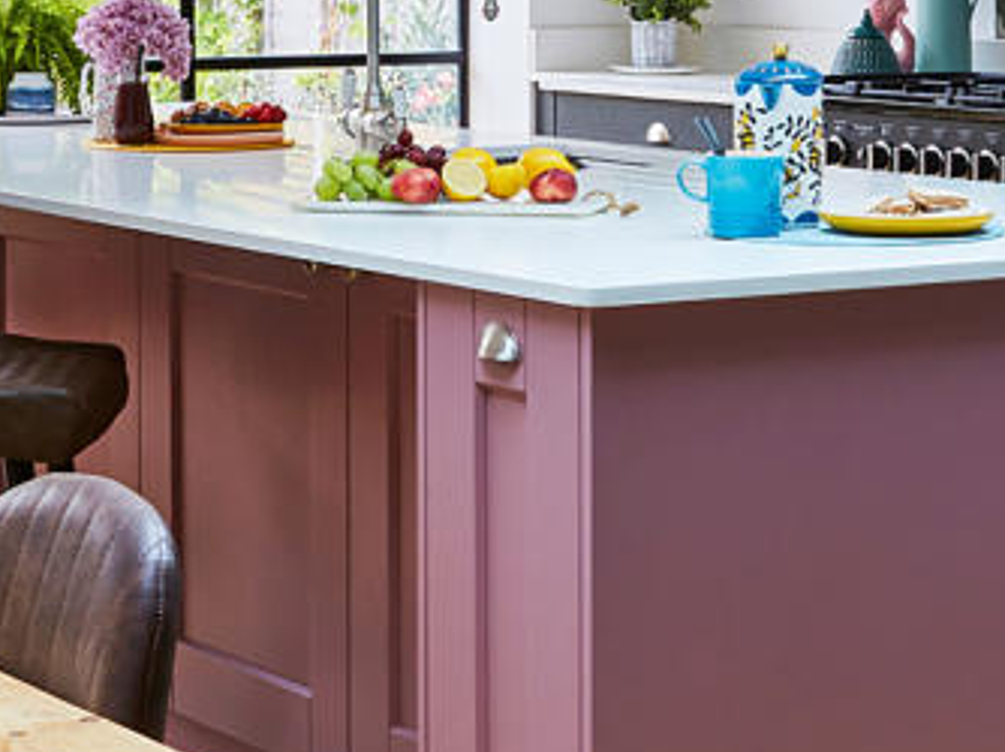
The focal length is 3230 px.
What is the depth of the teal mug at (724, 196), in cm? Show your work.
Endpoints: (677, 185), (784, 185)
Actual size ≈ 12.7 cm
Size in the image = 784 - 677 = 107 px
Depth = focal length · actual size / size in the image = 3230 · 12.7 / 107 = 383.4 cm
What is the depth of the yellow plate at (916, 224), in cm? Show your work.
Endpoints: (821, 225), (991, 224)
Actual size ≈ 19.7 cm
Size in the image = √((991 - 821)² + (225 - 224)²) = 170 px
Depth = focal length · actual size / size in the image = 3230 · 19.7 / 170 = 374.3 cm
